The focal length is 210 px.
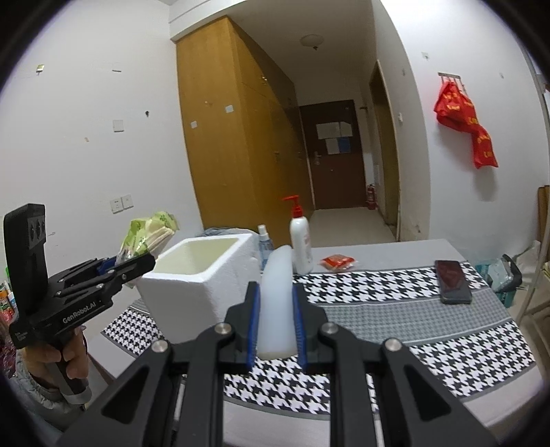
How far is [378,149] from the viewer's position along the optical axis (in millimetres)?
2612

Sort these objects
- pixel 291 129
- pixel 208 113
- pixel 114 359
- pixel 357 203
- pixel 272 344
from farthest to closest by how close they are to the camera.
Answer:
pixel 357 203, pixel 291 129, pixel 208 113, pixel 114 359, pixel 272 344

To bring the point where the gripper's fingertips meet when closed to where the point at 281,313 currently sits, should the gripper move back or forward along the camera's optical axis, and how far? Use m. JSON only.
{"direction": "back", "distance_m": 0.021}

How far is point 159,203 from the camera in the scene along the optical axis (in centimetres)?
137.8

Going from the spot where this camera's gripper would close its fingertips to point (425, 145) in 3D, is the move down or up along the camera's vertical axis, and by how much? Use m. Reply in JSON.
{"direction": "up", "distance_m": 0.619}

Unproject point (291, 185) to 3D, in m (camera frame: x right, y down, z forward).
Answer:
(0.206, -0.623, 2.638)

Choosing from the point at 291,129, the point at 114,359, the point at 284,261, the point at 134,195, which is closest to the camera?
the point at 284,261

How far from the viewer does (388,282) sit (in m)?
0.423

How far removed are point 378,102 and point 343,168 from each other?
161.7 cm

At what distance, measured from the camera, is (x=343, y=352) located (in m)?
0.064

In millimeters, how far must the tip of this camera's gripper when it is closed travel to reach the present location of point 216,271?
168

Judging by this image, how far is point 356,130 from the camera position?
331.4 cm

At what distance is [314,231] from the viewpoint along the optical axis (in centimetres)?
304.2

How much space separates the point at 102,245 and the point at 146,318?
0.860 metres

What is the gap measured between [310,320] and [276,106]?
8.713 ft

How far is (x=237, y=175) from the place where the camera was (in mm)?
1601

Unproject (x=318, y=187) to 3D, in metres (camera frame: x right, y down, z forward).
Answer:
(0.822, -0.903, 3.945)

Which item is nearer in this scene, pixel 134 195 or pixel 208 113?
pixel 134 195

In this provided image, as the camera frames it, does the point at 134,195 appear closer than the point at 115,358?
No

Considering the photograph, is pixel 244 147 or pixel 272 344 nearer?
pixel 272 344

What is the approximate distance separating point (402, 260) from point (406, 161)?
1472 millimetres

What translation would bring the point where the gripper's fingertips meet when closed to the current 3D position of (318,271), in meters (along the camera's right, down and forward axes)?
(0.110, 0.061, 0.405)

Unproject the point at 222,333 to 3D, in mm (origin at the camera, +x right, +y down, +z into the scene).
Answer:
(-21, 39, 75)

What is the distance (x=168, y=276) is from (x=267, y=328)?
22.8cm

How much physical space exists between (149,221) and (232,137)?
4.934 ft

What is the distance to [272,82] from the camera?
2.108 meters

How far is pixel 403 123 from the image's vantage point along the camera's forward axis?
136.7 cm
